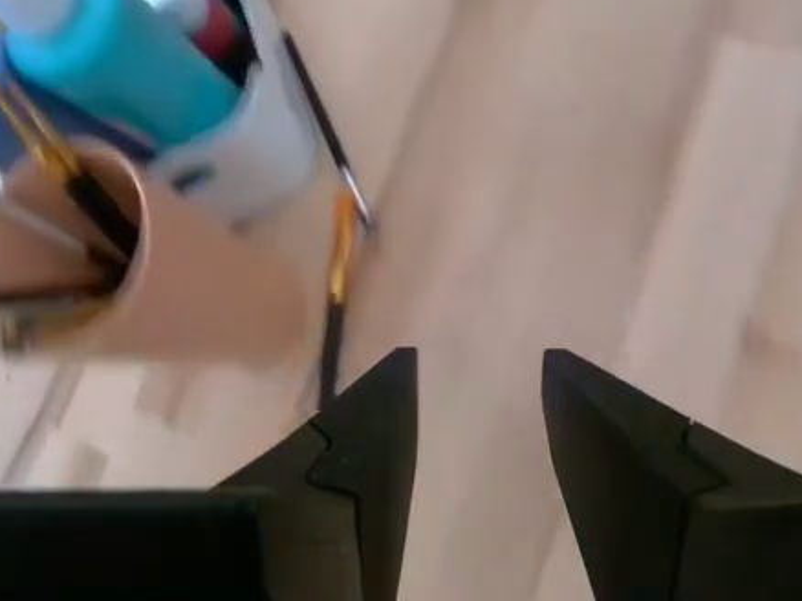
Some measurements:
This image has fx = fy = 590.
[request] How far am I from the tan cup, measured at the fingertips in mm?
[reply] 151
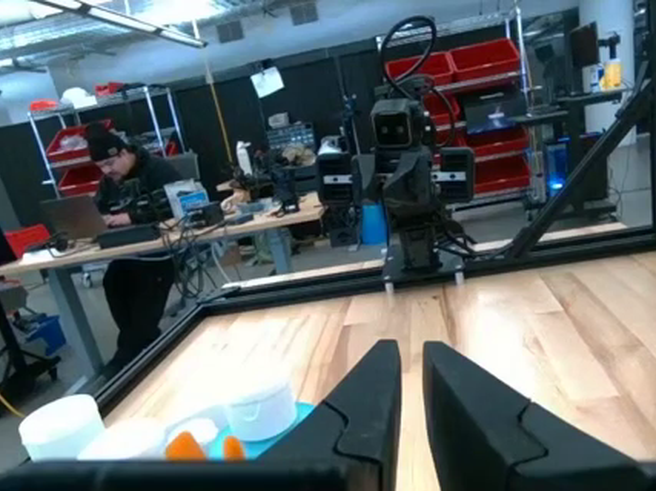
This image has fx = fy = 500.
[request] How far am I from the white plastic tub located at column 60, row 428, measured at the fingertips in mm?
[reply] 160
